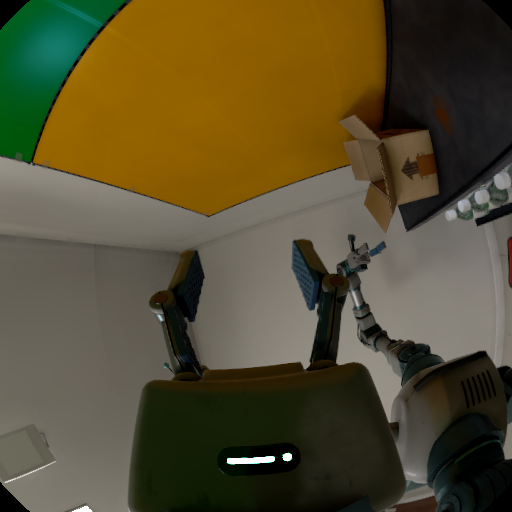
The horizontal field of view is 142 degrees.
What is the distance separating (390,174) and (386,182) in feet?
0.19

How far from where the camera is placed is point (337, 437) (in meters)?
0.03

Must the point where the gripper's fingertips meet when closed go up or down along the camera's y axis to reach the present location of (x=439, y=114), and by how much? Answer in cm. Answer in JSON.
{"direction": "up", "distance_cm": 27.5}

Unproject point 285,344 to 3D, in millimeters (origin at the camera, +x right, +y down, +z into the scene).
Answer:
(220, 661, 1430)

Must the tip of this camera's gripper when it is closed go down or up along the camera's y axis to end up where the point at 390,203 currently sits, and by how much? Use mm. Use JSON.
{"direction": "up", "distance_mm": 115}

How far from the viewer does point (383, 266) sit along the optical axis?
1173mm

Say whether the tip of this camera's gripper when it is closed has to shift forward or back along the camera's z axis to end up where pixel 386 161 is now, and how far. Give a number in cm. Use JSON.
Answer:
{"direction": "forward", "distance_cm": 19.1}

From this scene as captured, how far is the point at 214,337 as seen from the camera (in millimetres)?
1705

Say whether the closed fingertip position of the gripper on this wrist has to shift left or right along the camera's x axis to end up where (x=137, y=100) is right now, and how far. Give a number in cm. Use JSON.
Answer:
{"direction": "left", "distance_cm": 25.5}

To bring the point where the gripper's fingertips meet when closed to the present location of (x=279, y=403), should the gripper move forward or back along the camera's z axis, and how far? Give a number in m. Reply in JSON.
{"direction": "back", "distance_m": 0.093}

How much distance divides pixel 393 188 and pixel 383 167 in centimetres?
8.5

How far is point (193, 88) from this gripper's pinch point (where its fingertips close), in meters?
0.44

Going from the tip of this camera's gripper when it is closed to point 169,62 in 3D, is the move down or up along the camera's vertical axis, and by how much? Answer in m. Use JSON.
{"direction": "up", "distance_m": 0.379}

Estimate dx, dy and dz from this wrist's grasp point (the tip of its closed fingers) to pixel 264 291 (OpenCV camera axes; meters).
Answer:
(0.070, 0.258, 1.391)

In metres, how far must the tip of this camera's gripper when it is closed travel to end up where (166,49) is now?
0.42

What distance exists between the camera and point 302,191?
1.13 m

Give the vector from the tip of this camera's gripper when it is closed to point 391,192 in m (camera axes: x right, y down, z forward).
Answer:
(0.282, -0.137, 0.207)

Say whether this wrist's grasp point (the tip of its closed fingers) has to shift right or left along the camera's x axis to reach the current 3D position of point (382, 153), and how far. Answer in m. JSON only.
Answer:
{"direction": "right", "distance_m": 0.247}

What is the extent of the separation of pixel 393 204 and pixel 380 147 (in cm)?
12.3

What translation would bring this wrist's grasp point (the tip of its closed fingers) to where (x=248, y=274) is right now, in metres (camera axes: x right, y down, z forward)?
(-0.052, 0.136, 1.456)
